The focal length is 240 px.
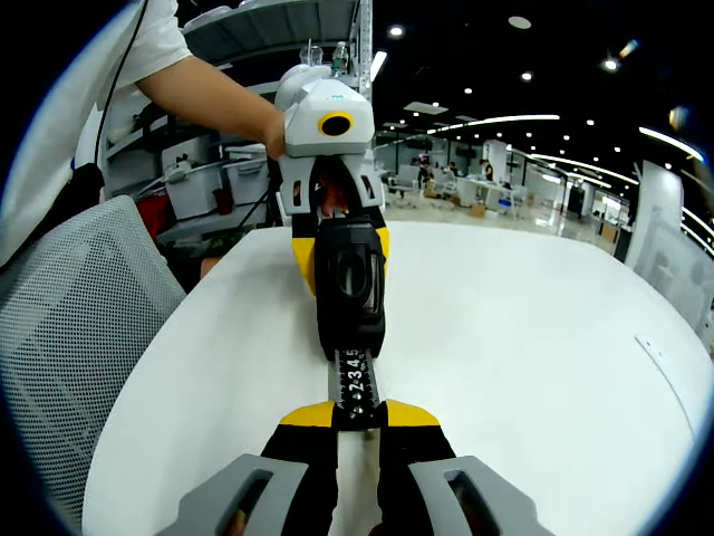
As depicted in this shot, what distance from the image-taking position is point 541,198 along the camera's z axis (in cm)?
390.9

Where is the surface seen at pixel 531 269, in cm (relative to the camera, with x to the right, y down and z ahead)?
(28.6, -2.2, 31.9)

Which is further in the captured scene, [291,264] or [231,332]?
[291,264]

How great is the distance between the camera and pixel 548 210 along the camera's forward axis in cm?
377.4

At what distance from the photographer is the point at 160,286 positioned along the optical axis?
214 millimetres

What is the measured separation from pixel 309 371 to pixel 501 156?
6.13m

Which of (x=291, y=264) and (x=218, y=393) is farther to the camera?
(x=291, y=264)

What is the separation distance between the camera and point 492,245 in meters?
0.42

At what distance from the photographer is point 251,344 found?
0.597 feet

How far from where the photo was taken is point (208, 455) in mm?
90

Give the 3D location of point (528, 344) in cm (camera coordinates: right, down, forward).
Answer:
(15.5, 5.7, 17.3)

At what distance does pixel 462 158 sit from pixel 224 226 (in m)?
5.73

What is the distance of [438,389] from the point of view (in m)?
0.14

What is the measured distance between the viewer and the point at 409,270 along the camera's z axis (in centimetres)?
30.9

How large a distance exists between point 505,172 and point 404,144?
8.356 ft

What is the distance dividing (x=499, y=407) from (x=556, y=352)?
3.79 inches

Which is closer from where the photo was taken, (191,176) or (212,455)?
(212,455)
